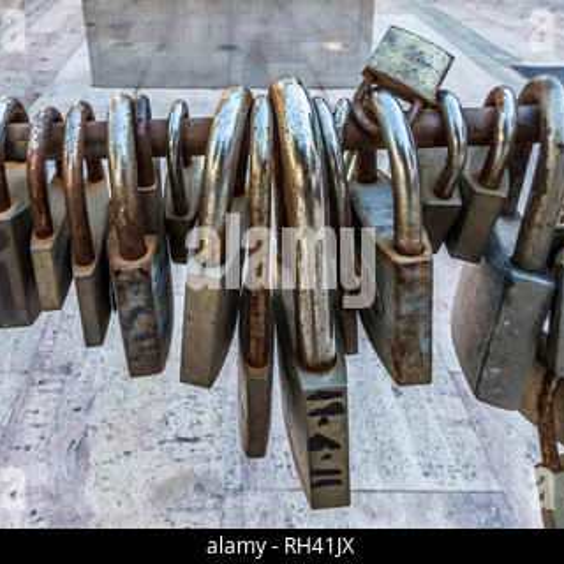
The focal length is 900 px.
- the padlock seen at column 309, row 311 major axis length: 10.5 cm
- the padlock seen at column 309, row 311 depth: 21.3 cm
